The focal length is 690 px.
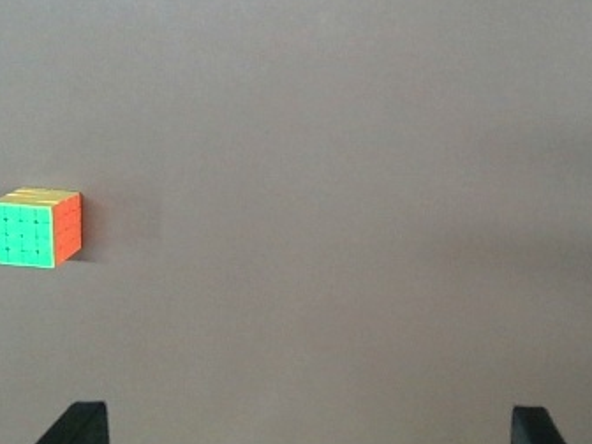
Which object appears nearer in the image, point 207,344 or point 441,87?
point 441,87

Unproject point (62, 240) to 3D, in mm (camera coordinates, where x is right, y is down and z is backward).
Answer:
(-222, 17, -674)

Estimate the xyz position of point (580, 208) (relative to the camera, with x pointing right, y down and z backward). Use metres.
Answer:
(0.272, -0.012, -0.632)

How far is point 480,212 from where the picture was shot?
647mm

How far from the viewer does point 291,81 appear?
636 mm

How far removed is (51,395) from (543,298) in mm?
530

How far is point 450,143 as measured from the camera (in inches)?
24.87

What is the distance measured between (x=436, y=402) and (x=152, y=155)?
38.2 centimetres

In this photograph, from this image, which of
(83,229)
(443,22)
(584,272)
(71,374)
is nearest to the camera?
(443,22)

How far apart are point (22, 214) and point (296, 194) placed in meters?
0.25

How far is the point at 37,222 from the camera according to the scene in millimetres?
649

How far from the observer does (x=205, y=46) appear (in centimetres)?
63.8

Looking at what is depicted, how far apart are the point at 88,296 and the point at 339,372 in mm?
270

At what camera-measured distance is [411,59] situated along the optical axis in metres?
0.61

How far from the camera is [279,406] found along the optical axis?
73.7 centimetres

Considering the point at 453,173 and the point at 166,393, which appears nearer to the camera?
the point at 453,173

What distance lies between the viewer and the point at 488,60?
0.60 m

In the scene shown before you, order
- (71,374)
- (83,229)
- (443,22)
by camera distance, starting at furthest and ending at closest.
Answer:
(71,374) → (83,229) → (443,22)

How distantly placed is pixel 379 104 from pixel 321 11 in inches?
3.95

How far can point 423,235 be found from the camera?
66.1 cm

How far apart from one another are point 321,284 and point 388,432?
180 millimetres

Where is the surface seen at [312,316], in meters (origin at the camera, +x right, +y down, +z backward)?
(0.018, 0.095, -0.702)

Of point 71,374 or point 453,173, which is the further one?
point 71,374
